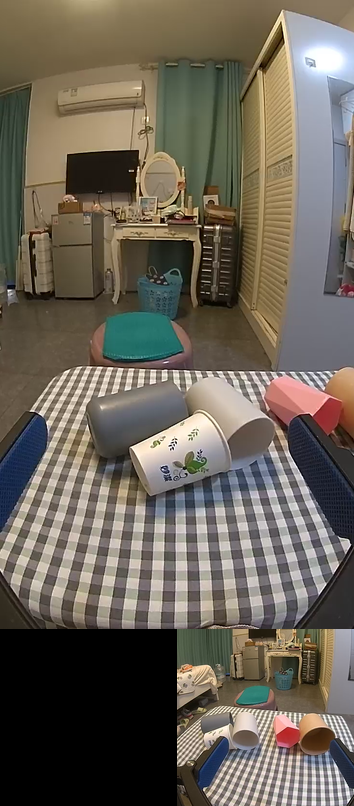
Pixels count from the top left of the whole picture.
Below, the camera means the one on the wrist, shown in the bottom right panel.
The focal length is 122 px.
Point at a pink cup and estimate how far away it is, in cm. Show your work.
Pixel: (285, 734)
Edge pixels: (274, 733), (298, 728)
Size in pixels = √((298 − 274)² + (733 − 728)²) = 25 px
Actual size ≈ 6.1 cm
Depth = focal length × actual size / size in pixels = 122 × 6.1 / 25 = 29.8 cm
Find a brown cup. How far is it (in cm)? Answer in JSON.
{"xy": [316, 737], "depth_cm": 32.9}
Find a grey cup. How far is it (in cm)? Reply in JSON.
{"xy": [215, 723], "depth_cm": 31.6}
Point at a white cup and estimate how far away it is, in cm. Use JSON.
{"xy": [245, 732], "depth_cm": 28.1}
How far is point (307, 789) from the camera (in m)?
0.195
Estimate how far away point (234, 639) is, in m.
2.793
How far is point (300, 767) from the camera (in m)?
0.248
